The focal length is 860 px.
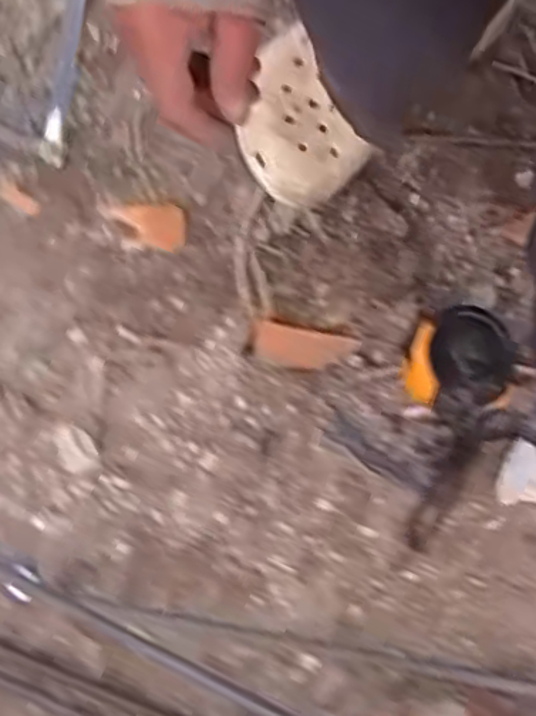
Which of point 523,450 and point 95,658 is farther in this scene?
point 523,450

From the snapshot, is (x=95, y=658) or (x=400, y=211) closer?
(x=95, y=658)

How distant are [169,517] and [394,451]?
0.161 meters

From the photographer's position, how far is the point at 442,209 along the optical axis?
676mm

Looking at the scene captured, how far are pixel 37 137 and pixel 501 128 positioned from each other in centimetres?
36.3

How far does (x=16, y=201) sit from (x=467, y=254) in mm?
341

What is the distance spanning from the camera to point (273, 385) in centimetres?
60.5

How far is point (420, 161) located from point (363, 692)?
39.5 cm

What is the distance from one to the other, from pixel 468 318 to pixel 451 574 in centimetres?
18.1

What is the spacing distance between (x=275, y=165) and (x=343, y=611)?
30.9 cm

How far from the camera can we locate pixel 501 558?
610mm

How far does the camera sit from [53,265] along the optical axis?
1.909 ft

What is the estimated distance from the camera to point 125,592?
1.878 feet

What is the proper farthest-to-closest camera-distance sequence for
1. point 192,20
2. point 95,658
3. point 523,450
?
point 523,450
point 95,658
point 192,20

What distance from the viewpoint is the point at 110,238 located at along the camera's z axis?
596 millimetres

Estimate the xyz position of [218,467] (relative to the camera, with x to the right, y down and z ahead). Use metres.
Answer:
(-0.033, 0.073, 0.587)

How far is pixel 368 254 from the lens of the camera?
642 millimetres

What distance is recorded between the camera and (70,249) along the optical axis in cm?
58.7

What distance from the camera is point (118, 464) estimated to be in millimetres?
581

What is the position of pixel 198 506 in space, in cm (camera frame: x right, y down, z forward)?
(-4.6, 9.9, 58.9)

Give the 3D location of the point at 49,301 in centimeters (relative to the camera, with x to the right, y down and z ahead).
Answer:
(-14.3, -3.8, 57.5)

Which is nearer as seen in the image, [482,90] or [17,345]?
[17,345]

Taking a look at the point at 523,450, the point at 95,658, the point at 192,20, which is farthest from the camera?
the point at 523,450
